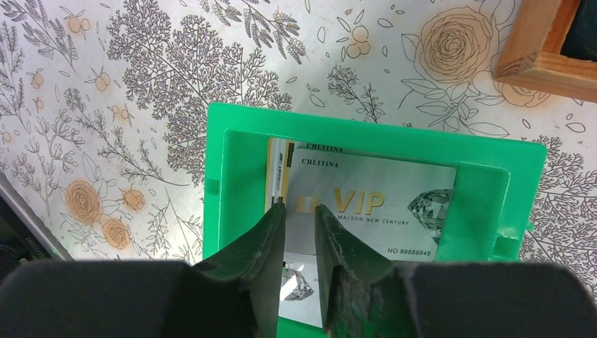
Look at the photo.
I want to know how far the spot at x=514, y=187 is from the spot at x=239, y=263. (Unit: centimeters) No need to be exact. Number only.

9

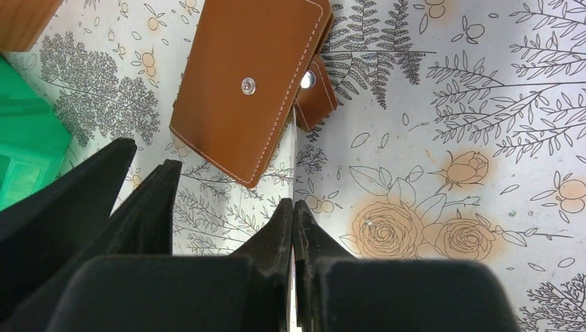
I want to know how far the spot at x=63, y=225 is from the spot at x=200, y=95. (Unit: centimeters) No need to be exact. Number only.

10

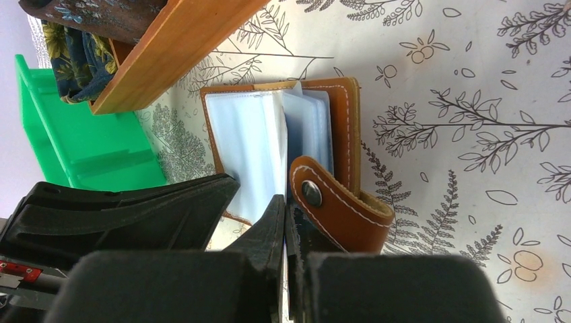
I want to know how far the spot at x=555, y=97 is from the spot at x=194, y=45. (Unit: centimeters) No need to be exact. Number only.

18

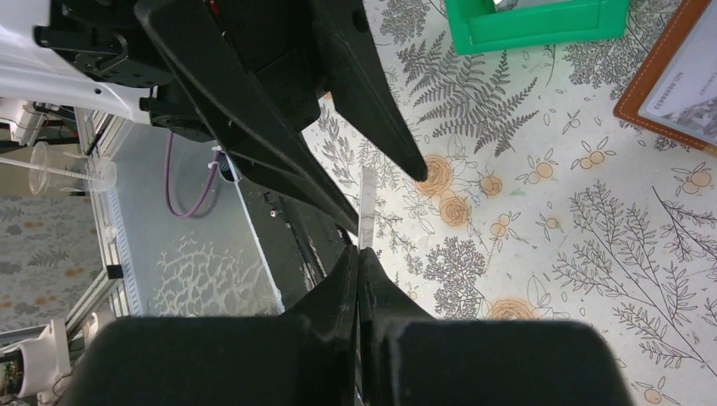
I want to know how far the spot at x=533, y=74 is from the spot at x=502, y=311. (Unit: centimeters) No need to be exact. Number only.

20

